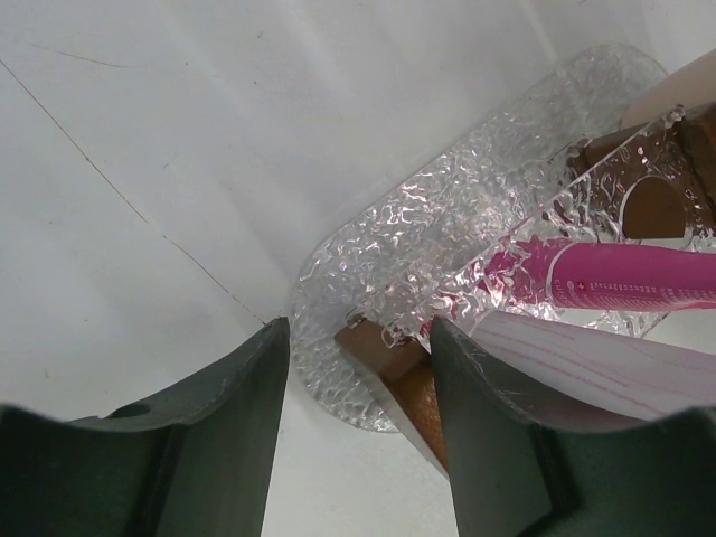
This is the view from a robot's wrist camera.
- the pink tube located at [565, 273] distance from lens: 17.5 cm
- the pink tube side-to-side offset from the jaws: 8.4 cm to the right
